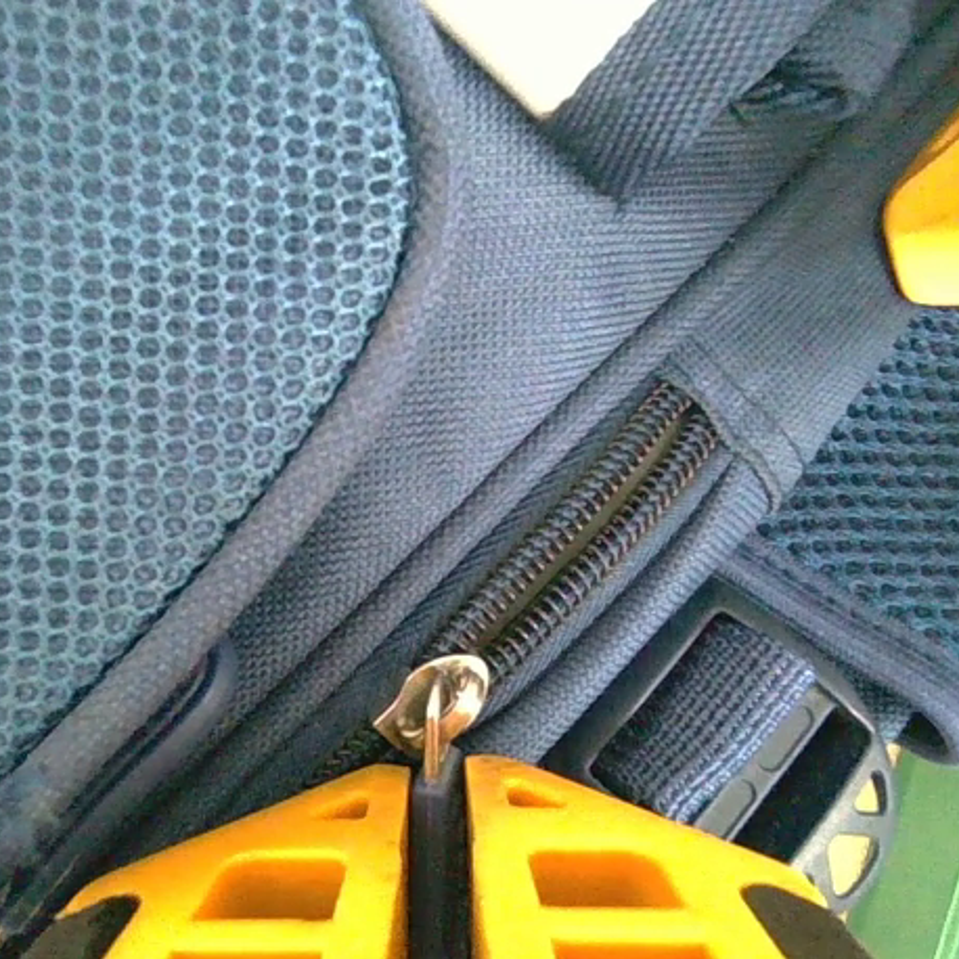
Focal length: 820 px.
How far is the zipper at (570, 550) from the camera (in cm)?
9.2
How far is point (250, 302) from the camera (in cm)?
6.6
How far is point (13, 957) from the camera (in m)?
0.073
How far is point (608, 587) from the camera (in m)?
0.091
